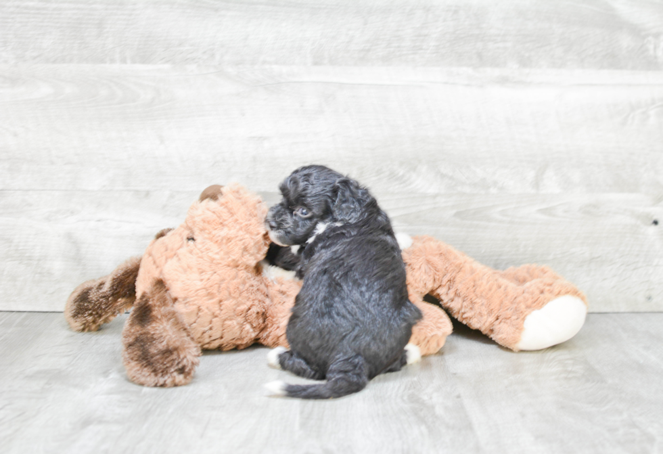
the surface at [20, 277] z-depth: 108cm
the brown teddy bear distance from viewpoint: 97cm
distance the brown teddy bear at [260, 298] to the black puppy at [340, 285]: 12cm
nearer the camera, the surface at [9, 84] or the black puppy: the black puppy
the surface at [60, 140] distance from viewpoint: 105cm
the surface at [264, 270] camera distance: 99cm
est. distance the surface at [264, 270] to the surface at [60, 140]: 28cm
